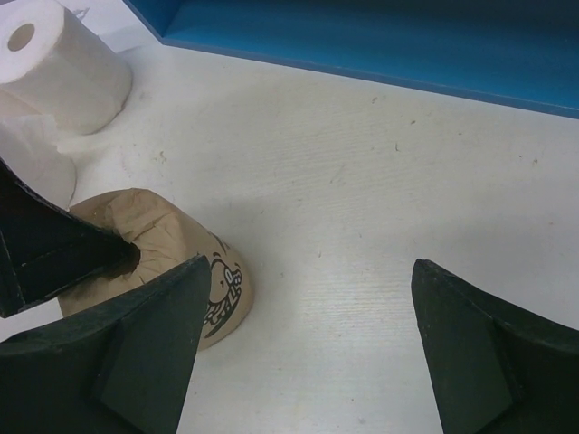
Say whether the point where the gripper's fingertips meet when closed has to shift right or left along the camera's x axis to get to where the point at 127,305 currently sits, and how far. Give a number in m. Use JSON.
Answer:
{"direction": "left", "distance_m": 0.047}

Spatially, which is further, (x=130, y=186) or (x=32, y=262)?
(x=130, y=186)

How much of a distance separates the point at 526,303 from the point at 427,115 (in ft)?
0.584

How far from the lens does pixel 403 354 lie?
28.9 centimetres

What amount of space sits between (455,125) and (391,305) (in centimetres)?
16.6

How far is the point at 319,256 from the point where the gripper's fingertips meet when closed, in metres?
0.191

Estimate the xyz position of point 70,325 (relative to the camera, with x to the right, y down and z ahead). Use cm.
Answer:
(-4.6, 2.3, 8.6)

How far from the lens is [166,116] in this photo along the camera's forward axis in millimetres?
461

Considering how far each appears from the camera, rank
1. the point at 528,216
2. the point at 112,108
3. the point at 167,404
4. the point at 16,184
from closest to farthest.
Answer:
the point at 167,404
the point at 16,184
the point at 528,216
the point at 112,108

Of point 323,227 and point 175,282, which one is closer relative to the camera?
point 175,282

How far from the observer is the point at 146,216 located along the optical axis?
269 mm

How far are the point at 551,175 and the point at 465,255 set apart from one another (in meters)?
0.093

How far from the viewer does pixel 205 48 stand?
0.467 meters

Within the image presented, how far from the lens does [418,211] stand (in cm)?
32.1

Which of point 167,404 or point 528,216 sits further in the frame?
point 528,216

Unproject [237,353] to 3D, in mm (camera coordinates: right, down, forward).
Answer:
(-44, 116, 336)

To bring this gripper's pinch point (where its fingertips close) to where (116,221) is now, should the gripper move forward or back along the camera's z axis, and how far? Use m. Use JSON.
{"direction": "forward", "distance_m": 0.125}

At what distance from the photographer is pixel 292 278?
1.120ft

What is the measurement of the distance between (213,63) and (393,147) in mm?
244

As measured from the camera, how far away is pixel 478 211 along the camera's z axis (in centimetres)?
30.3

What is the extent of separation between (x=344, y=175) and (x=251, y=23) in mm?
223

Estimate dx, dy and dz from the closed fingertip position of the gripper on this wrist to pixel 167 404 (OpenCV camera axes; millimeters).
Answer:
(-41, 34, -38)

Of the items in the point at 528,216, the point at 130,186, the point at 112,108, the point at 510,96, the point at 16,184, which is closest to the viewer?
the point at 16,184

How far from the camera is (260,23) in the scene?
443 mm

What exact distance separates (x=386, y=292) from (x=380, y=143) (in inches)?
5.33

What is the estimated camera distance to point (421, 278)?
13.3 centimetres

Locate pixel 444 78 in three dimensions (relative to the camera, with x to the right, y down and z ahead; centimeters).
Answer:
(13.9, -12.4, 34.1)
